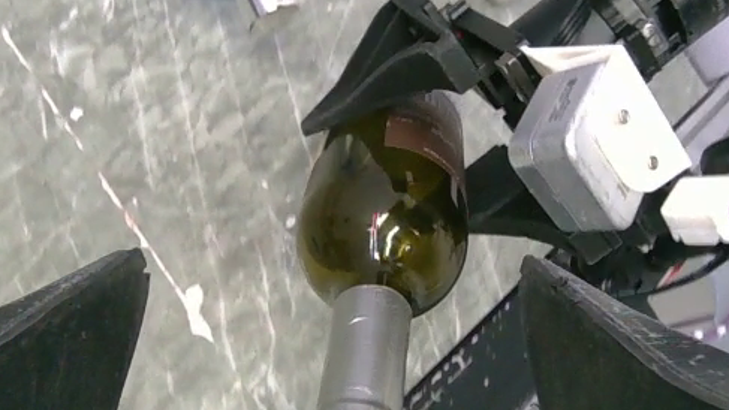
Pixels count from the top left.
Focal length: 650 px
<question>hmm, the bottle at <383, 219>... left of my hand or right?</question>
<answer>Right.</answer>
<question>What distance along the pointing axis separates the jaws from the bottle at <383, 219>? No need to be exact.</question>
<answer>7 centimeters.</answer>
